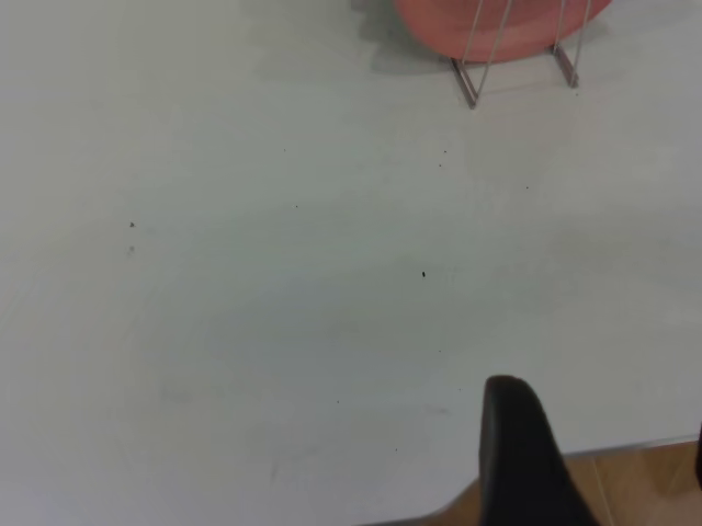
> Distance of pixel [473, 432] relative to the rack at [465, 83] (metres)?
0.281m
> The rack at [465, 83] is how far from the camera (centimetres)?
54.4cm
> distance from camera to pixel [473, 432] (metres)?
0.421m
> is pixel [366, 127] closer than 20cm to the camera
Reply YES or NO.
NO
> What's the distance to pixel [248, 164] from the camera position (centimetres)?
51.8cm
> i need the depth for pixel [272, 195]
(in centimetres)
50.5cm
